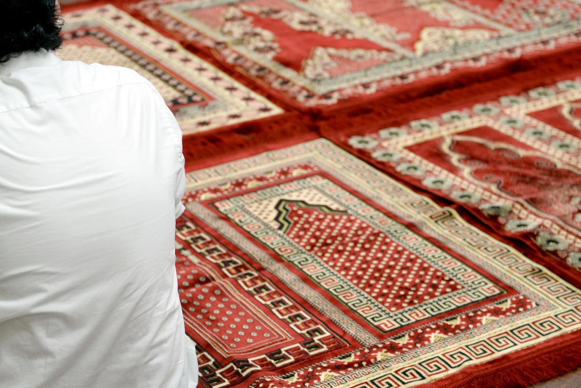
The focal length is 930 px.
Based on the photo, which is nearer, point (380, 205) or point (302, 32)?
point (380, 205)

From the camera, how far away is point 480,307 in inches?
92.3

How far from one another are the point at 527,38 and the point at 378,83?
2.71ft

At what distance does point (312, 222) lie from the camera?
2.67 m

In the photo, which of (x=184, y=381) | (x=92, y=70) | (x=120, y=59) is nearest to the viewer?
(x=92, y=70)

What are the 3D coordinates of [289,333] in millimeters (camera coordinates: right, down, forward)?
(-2, 332, 2212)

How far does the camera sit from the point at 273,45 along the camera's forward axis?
150 inches

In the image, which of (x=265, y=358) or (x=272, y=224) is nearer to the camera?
(x=265, y=358)

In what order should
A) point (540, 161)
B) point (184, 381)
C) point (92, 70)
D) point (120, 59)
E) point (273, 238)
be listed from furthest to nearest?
point (120, 59), point (540, 161), point (273, 238), point (184, 381), point (92, 70)

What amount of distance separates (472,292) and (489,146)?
860 millimetres

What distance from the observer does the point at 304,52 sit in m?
3.76

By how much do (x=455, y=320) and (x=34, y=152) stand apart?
48.3 inches

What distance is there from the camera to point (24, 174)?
143cm

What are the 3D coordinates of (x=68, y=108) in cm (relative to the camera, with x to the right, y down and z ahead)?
(-36, -14, 149)

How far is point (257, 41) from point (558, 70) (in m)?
1.21

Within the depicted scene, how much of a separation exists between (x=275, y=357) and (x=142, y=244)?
0.68 m

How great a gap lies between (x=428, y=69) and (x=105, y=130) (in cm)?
234

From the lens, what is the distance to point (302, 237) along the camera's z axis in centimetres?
260

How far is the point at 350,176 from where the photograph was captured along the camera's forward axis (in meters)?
2.92

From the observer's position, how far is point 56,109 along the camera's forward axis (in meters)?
1.48

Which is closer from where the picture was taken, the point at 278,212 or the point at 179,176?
the point at 179,176

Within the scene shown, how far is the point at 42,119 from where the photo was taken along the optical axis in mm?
1469

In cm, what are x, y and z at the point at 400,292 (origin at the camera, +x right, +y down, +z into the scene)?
(28, 25, 239)
